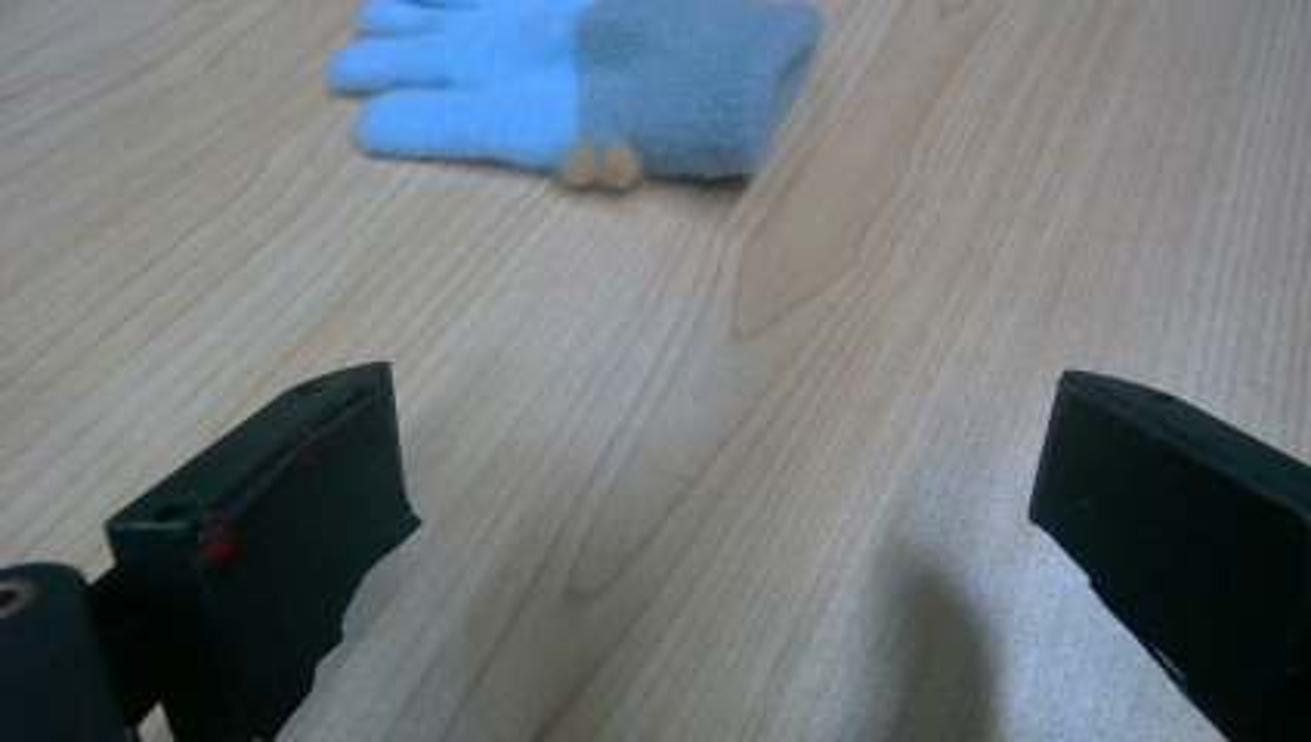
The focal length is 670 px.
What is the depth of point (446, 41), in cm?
17.9
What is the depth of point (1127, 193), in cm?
15.2
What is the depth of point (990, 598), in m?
0.11
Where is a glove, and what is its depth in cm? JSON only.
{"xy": [598, 91], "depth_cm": 15.9}
